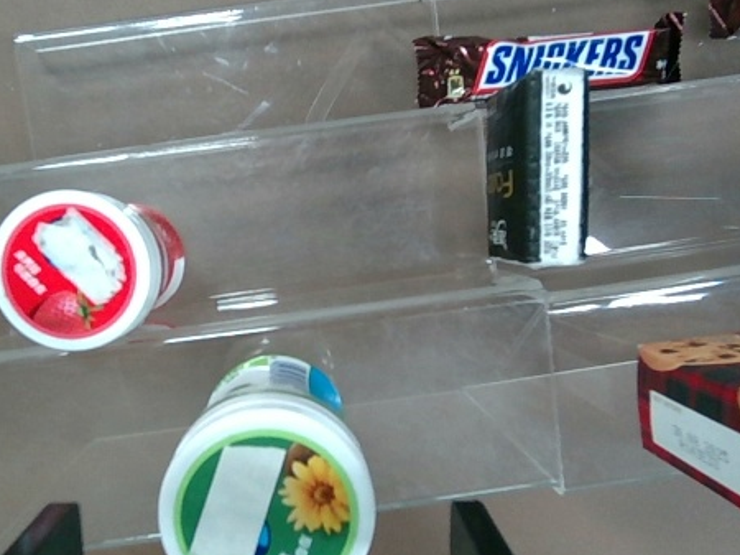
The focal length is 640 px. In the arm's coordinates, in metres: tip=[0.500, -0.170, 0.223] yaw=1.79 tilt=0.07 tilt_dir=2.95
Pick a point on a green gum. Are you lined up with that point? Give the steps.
Green gum: at (265, 506)
Spot straight below the gripper: (268, 508)
Offset right in the image ≈ 0.000 m
Offset up in the image ≈ 0.000 m
Image right, in the arm's axes = (cos(yaw), sin(yaw)) = (cos(1.79), sin(1.79)) = (-0.217, 0.976)
Image up, in the arm's axes = (-sin(yaw), cos(yaw)) = (-0.976, -0.217)
Move = offset right * image right + offset up * image up = 0.000 * (-0.217, 0.976) + 0.000 * (-0.976, -0.217) = (0.000, 0.000) m
Target = tip + move = (0.500, -0.170) + (0.000, 0.000) = (0.500, -0.170) m
Distance to move = sqrt(0.000^2 + 0.000^2) = 0.000 m
Lined up (within 0.02 m)? 0.000 < 0.02, so yes
